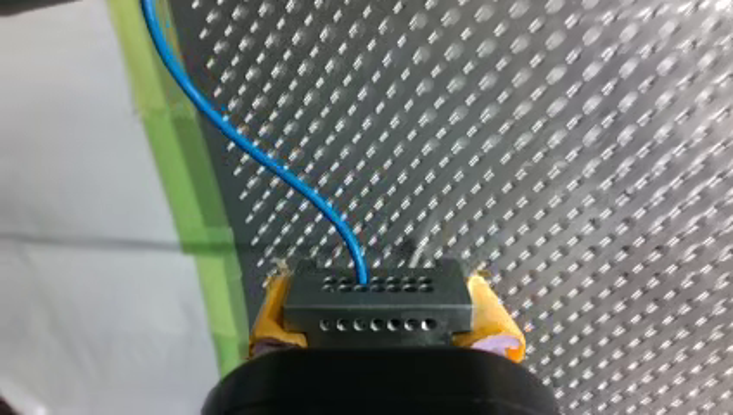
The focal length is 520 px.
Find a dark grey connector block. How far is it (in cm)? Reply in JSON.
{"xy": [376, 313], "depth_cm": 11.0}
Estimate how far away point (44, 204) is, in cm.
47.0
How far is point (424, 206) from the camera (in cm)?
36.9
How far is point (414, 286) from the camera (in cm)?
11.7
